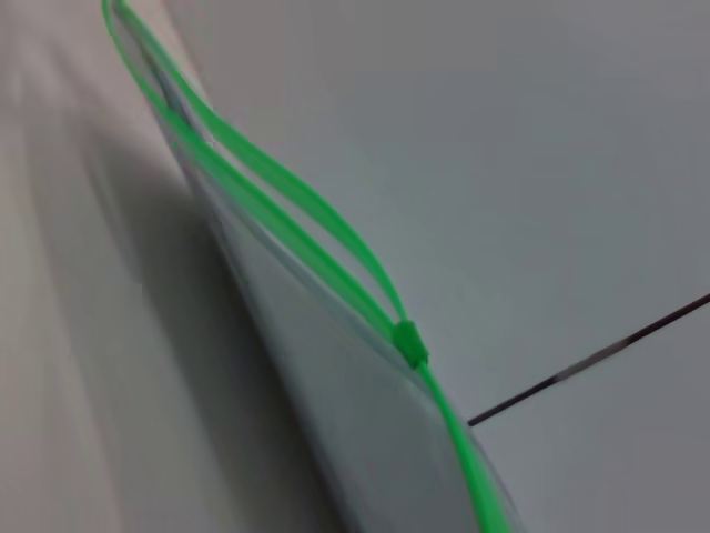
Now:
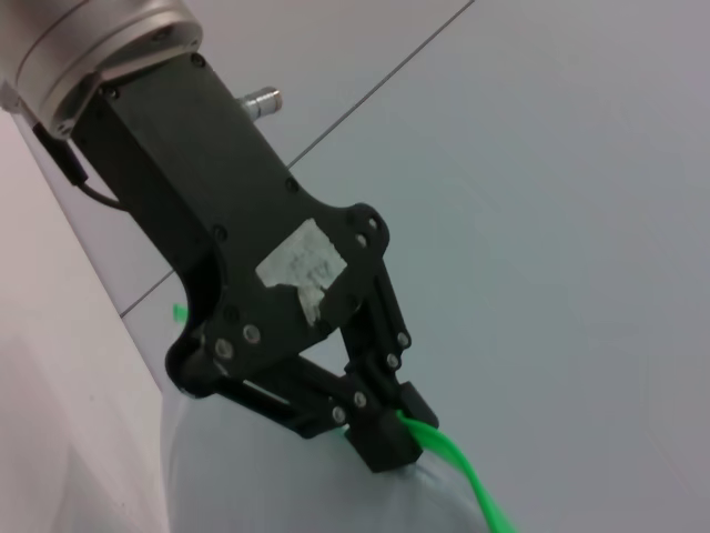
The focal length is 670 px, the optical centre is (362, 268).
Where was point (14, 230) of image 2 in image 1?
out of view
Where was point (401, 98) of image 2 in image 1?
out of view
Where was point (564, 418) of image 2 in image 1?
[636, 129]
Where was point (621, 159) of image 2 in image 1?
out of view
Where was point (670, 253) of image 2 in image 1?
out of view
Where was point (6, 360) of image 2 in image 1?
out of view
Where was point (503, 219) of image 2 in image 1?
out of view
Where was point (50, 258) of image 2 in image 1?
out of view
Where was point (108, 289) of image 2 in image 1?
out of view
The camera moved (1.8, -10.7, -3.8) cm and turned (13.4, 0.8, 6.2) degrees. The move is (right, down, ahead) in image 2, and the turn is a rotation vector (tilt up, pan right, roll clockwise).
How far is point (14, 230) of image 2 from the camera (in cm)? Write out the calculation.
Same point in image 1: out of view, so can't triangulate
Depth by eye ~ 53.9 cm
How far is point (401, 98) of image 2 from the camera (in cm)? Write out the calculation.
Same point in image 1: out of view, so can't triangulate
Depth by eye ~ 58.8 cm
